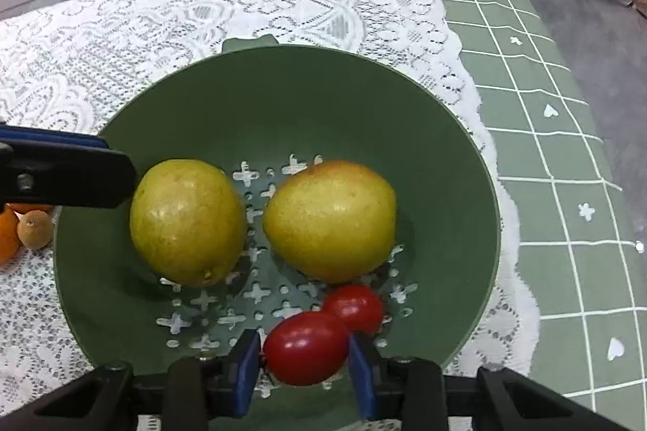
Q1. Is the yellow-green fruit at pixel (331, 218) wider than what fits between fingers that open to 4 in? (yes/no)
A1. no

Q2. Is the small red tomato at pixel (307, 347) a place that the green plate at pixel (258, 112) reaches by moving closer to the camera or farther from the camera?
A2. closer

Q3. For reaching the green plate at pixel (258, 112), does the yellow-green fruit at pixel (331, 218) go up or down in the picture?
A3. up

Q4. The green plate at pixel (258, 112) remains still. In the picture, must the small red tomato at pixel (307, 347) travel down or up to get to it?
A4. up

